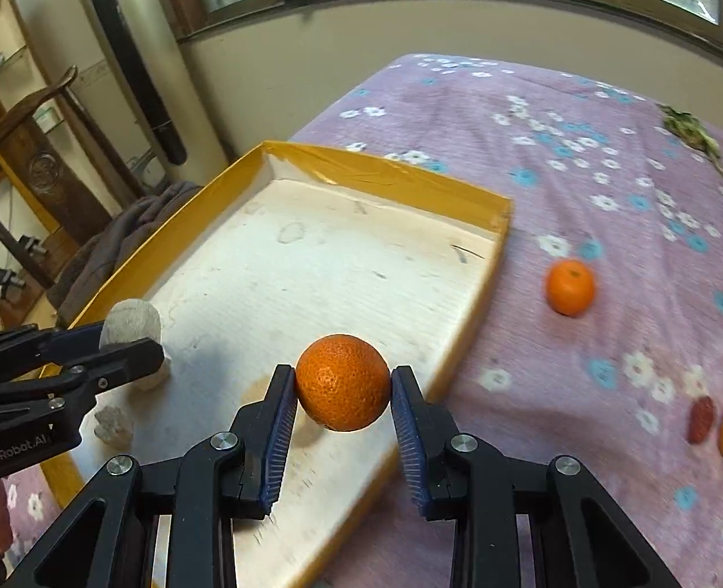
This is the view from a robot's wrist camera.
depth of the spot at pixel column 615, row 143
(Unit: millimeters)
301 millimeters
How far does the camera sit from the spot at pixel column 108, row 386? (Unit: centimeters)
12.2 centimeters
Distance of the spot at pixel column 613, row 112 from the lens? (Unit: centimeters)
34.5 centimeters
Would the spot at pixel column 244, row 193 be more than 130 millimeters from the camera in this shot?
yep
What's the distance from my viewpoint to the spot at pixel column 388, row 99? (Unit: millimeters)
417 millimeters
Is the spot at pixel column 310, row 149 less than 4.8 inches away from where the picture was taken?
nope
